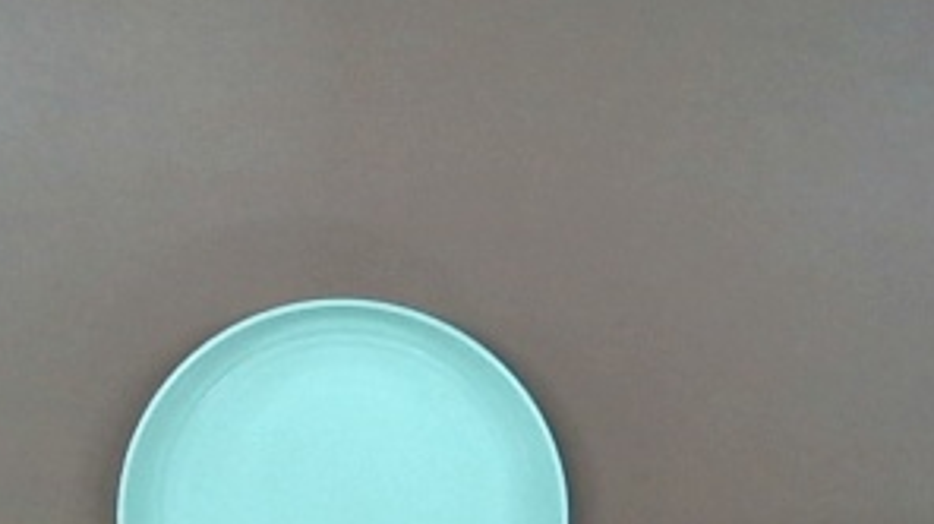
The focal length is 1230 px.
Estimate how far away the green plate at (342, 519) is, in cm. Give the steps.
Real size ≈ 20.0 cm
Edge pixels: (118, 520), (569, 520)
Size in pixels = 569 − 118 = 451 px
Depth = focal length × real size / size in pixels = 1230 × 20.0 / 451 = 54.5 cm
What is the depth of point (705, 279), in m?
0.548
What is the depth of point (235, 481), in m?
0.556
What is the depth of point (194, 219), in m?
0.546
